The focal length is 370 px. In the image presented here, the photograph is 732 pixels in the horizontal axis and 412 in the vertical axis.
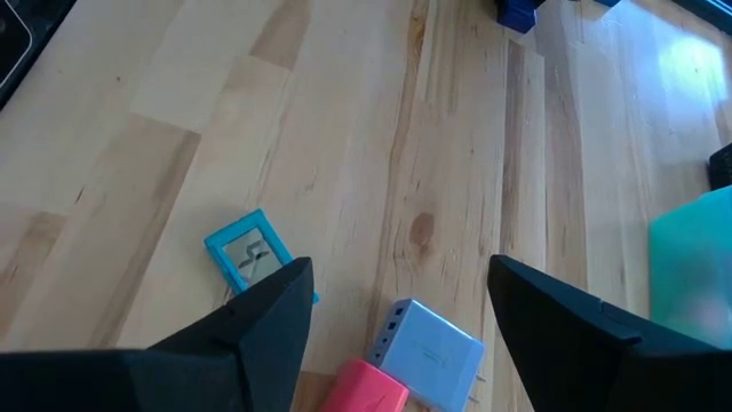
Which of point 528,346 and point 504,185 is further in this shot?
point 504,185

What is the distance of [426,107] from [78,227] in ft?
0.79

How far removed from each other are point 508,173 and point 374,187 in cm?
12.2

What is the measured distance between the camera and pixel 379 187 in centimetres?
26.0

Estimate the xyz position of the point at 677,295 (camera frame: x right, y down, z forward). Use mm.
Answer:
(252, 74, 304)

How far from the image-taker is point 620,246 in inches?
12.91

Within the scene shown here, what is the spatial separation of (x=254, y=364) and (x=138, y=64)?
235mm

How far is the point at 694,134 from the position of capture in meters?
0.43

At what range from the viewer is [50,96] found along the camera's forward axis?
0.670 ft

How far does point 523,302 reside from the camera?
86mm

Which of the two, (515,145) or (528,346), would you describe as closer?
(528,346)

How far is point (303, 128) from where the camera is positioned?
0.25m

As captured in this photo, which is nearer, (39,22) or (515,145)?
(39,22)

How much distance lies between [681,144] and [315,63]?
415 mm

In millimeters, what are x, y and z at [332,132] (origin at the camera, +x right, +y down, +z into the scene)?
(-29, -52, 260)

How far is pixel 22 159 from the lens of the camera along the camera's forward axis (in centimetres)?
19.0

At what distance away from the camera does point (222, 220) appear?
0.710 feet
